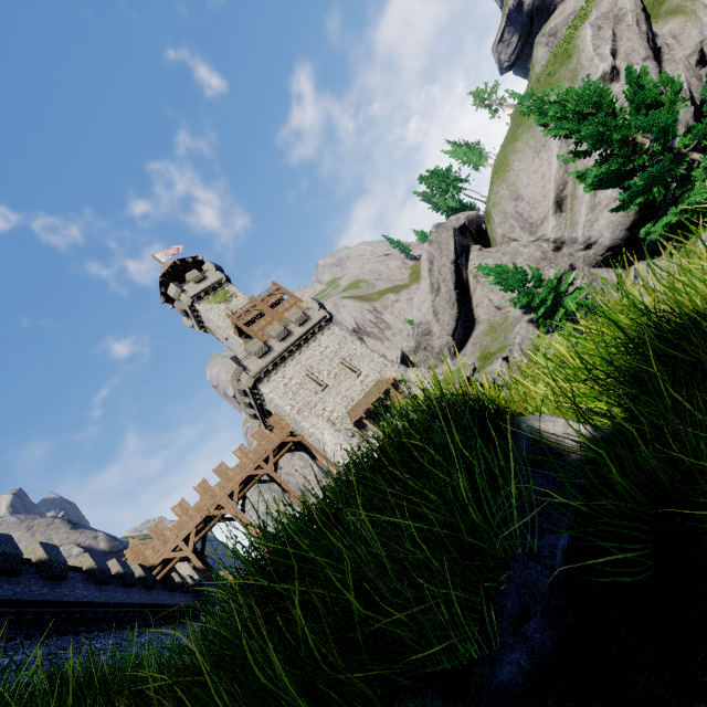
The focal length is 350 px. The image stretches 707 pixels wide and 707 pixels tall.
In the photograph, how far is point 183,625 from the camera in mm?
26141

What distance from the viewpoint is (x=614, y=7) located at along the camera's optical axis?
34.2m

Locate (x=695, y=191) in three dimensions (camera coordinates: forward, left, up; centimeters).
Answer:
(964, -932, 441)

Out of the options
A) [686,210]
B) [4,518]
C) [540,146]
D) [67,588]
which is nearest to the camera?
[686,210]

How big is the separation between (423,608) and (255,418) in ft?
125

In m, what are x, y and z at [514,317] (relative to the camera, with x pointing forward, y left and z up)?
(35.72, -16.24, 3.63)

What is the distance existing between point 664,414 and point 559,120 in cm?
1412

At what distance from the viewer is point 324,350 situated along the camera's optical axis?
33.7m

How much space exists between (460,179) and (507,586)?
2404 inches

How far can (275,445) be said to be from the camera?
103 feet

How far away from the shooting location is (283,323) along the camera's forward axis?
35.6m

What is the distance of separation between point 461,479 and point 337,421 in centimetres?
2815

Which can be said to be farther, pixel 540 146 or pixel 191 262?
pixel 191 262

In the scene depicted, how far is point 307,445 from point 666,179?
28.2 metres

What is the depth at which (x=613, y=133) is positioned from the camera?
10859 mm

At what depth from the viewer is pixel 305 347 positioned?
111 feet

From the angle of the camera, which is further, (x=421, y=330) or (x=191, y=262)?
(x=191, y=262)

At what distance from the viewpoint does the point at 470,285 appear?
40406 millimetres

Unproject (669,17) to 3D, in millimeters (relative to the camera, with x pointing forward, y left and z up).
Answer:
(37562, -33630, 35743)

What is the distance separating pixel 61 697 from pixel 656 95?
17591 mm

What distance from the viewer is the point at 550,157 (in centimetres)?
3488

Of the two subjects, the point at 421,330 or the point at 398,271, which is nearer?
the point at 421,330

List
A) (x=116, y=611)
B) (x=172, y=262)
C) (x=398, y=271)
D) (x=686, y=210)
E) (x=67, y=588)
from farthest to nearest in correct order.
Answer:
(x=398, y=271) > (x=172, y=262) > (x=116, y=611) > (x=67, y=588) > (x=686, y=210)
